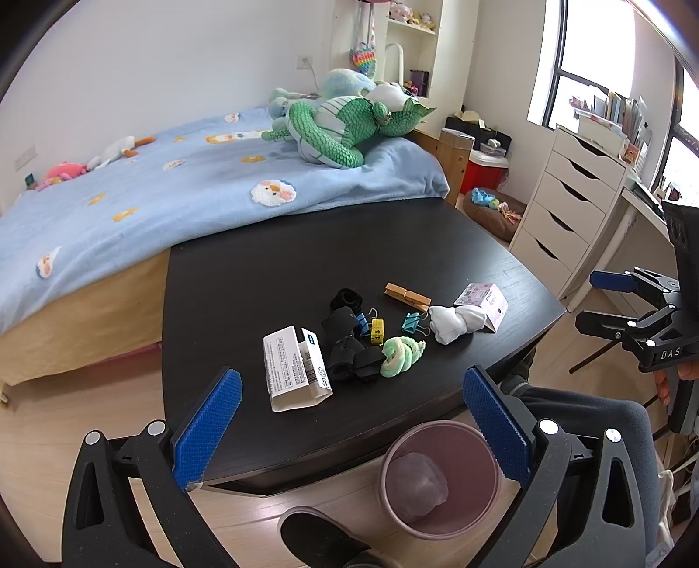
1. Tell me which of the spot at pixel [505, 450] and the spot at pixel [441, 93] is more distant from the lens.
The spot at pixel [441, 93]
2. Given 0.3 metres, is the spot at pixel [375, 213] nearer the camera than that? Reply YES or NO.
NO
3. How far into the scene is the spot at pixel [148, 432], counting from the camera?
0.06 metres
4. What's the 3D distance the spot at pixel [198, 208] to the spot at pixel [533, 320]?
0.59 metres
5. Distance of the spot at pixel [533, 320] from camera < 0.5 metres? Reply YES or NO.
YES
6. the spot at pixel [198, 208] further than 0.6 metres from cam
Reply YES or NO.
NO
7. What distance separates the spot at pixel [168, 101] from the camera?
0.86 metres
